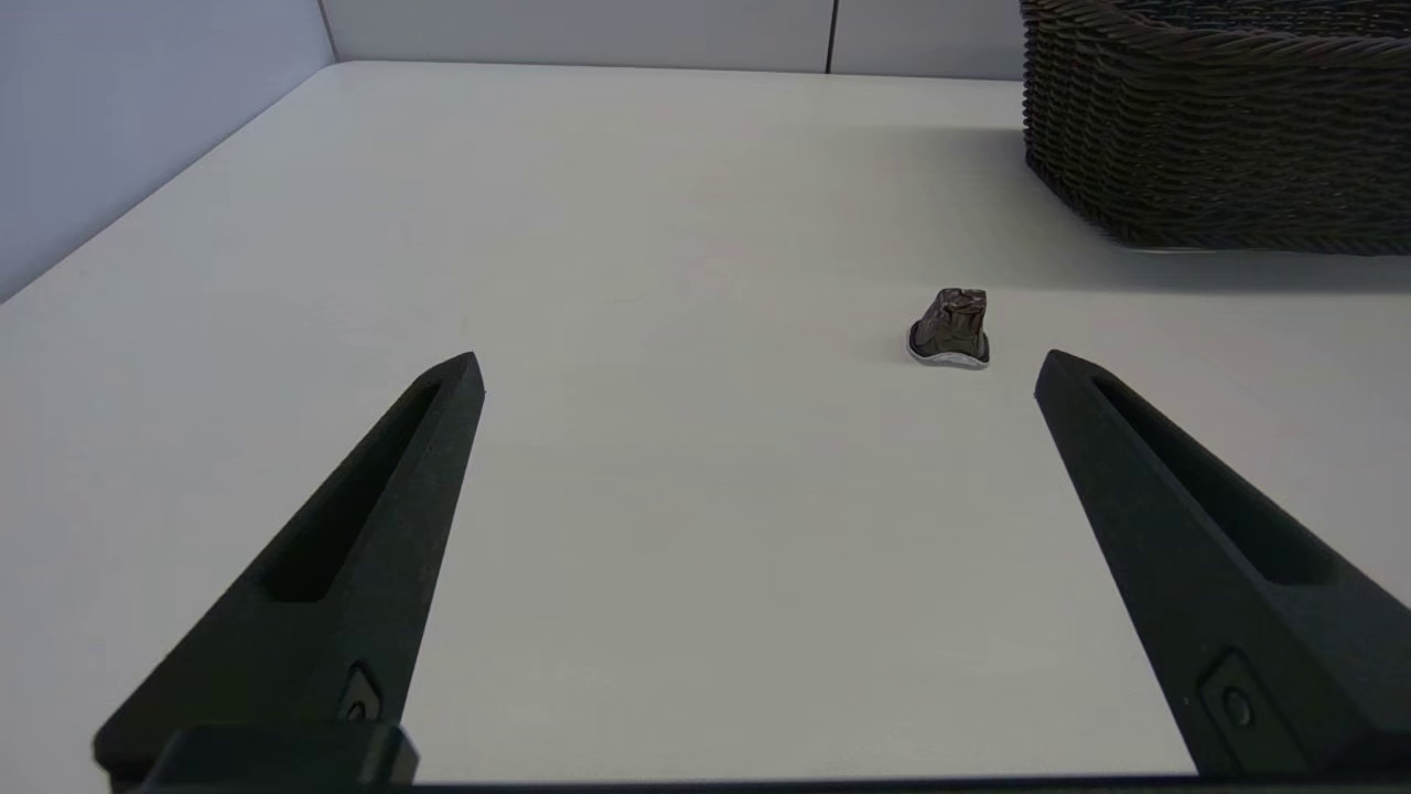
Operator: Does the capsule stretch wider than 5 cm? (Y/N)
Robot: N
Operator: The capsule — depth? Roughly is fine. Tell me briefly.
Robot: Depth: 29 cm.
